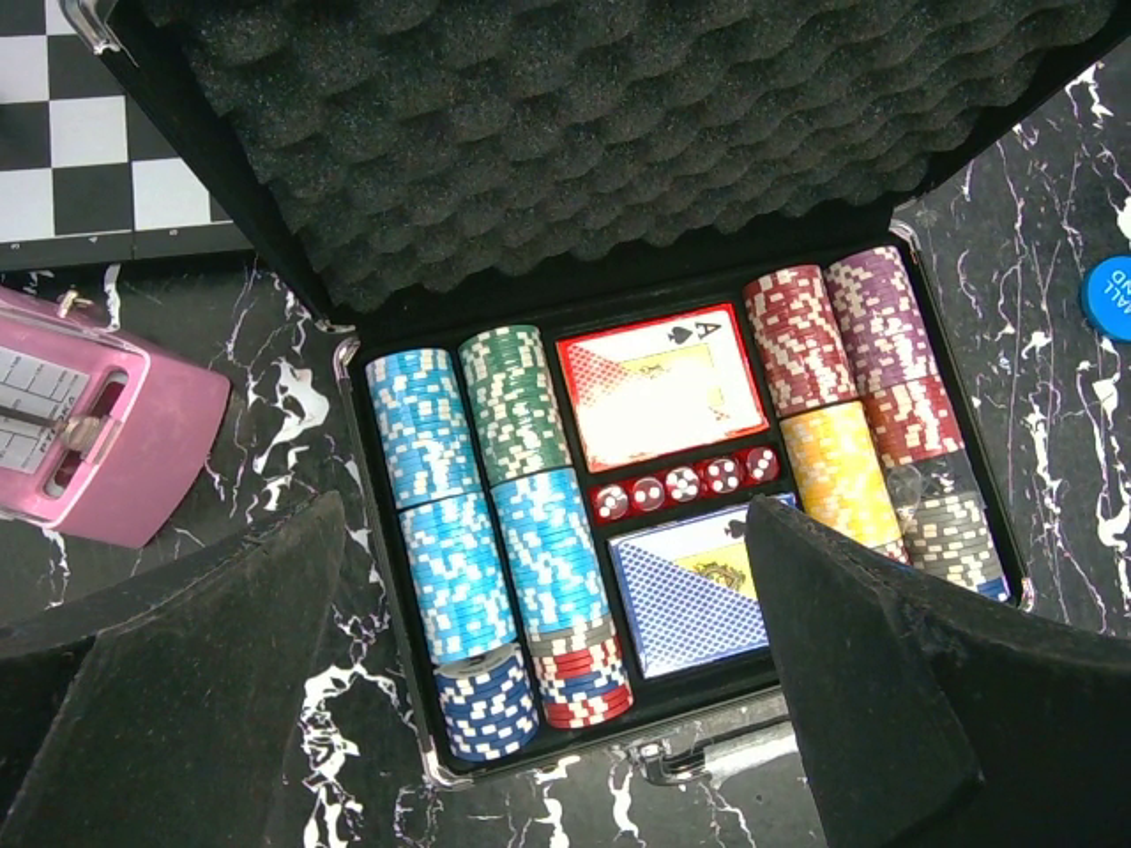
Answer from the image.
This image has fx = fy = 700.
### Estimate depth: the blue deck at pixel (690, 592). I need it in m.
0.318 metres or so.

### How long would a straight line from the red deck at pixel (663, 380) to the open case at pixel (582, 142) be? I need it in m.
Best guess: 0.135 metres.

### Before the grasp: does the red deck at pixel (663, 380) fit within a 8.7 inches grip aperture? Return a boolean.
true

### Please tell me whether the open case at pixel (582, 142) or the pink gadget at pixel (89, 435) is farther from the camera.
The pink gadget, I'd say.

